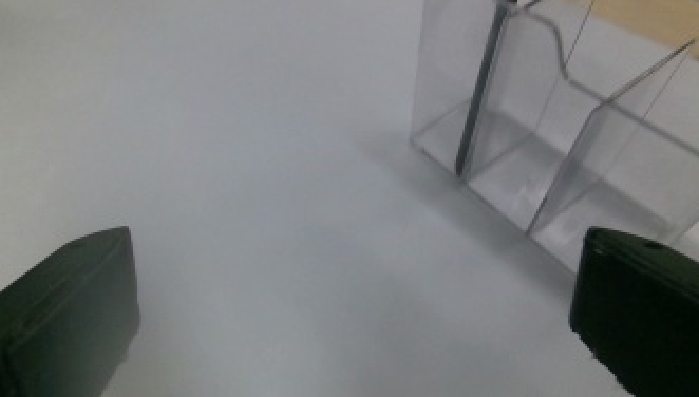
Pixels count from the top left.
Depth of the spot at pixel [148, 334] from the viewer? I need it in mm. 196
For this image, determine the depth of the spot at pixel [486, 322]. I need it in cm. 19.9
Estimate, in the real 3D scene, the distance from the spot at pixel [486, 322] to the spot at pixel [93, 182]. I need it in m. 0.219
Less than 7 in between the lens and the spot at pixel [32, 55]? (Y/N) N
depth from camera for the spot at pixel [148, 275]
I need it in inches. 8.4
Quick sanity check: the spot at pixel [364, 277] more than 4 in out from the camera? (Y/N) Y
